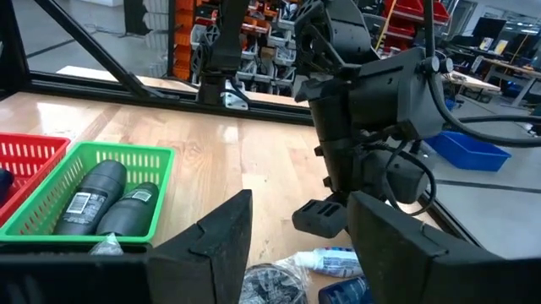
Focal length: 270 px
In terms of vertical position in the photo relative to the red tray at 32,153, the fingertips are further down.
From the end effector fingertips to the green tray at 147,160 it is 298 mm.
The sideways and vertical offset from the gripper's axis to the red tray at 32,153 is 301 mm left and 60 mm down.
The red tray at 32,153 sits 371 mm from the gripper's fingertips.
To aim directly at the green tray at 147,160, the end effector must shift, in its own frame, down.
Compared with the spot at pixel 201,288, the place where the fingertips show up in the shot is higher.
